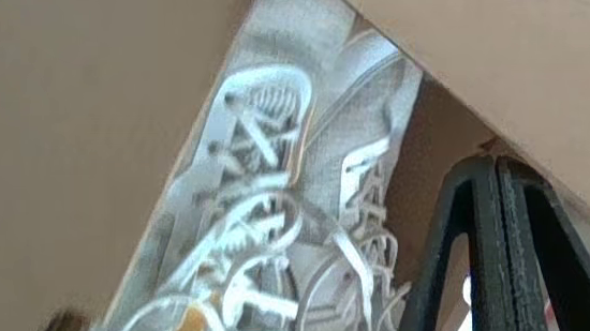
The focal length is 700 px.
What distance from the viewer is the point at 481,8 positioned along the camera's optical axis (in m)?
0.144

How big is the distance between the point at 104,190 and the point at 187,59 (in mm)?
40

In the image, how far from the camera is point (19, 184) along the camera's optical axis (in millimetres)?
205

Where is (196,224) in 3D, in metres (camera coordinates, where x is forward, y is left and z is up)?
(0.283, 0.037, -0.024)

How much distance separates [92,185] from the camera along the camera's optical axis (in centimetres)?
19.4

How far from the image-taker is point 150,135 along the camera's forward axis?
0.188 metres

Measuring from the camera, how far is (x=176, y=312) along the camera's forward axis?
0.278 metres

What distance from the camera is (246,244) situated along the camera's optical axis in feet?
0.979

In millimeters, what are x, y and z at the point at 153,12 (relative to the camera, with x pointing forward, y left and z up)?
(192, 35, 39)

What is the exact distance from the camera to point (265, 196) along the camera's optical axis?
302mm

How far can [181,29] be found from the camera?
187mm

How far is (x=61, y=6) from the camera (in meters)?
0.207

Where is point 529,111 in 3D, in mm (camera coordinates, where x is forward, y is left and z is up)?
(138, -48, 11)
